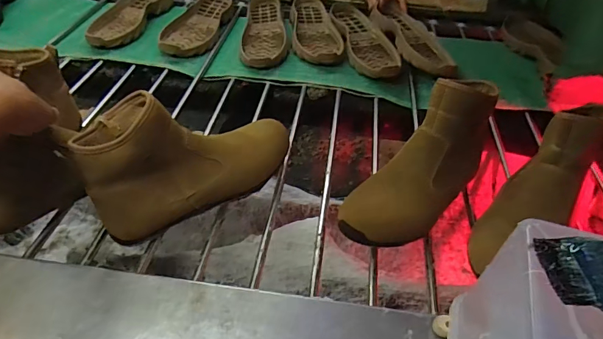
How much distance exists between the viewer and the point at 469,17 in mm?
1011

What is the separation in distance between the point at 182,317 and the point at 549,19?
833 mm

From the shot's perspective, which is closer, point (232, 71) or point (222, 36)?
point (232, 71)

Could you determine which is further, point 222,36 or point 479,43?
point 479,43

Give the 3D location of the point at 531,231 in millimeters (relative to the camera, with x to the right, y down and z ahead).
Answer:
(168, 46, 295)

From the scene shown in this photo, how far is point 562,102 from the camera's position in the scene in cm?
70.5

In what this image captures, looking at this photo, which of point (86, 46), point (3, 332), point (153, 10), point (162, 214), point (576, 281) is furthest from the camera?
point (153, 10)

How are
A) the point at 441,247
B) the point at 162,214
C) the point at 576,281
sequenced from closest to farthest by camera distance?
the point at 576,281
the point at 162,214
the point at 441,247

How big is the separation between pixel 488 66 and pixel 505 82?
76 millimetres

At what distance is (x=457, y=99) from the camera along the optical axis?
0.495 m

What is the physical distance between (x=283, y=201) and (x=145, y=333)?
1.035 feet

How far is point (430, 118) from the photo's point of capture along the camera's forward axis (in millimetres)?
515

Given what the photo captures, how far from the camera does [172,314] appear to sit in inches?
16.31

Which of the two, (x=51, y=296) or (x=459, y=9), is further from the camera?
(x=459, y=9)

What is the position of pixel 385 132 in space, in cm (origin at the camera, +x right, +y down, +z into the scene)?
(22.4, -10.0, 108.0)

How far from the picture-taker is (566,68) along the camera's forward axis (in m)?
0.653

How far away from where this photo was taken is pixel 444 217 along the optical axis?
757mm

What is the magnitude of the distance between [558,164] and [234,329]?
406 mm

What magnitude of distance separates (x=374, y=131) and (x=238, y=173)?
0.913ft

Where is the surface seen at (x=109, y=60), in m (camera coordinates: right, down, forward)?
(-0.393, -0.225, 0.830)

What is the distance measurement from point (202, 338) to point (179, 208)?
6.67 inches

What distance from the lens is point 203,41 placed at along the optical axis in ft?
2.923

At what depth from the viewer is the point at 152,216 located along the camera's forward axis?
494mm
